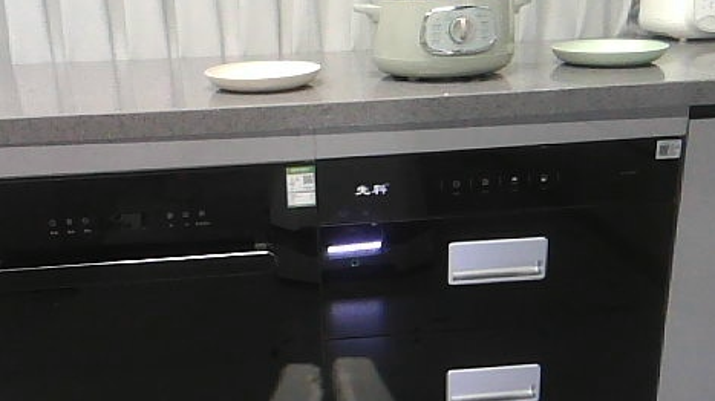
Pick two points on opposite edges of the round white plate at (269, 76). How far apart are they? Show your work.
Physical size ≈ 16.7 cm
Endpoints: (208, 76), (313, 76)
Size in the image = 313 − 208 = 105 px
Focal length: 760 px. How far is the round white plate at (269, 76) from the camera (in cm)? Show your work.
Distance from the camera = focal length × physical size / size in the image = 760 × 16.7 / 105 = 120.9 cm
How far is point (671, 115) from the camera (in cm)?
118.7
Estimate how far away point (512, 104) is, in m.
1.149
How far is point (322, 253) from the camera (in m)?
1.214
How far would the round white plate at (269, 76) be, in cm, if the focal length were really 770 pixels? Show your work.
Distance from the camera = focal length × physical size / size in the image = 770 × 16.7 / 105 = 122.5 cm
